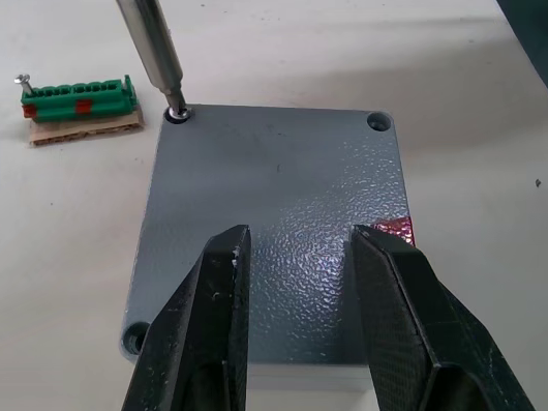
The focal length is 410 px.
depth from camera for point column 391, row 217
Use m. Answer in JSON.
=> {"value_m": 0.109}
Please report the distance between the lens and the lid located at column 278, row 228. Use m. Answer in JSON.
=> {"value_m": 0.106}
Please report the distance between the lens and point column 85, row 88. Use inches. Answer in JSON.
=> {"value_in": 7.2}
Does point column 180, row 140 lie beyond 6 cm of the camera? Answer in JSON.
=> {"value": true}
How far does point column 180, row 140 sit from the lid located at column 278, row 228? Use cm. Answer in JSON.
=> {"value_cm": 4.0}
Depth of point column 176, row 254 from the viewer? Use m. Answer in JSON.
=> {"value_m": 0.100}
